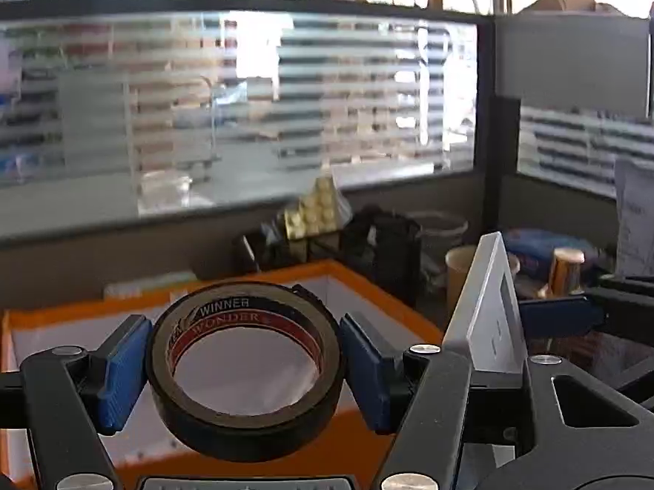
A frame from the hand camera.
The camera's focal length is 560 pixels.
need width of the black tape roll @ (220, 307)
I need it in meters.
~0.044 meters
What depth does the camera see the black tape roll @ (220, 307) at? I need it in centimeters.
~14.0 centimeters
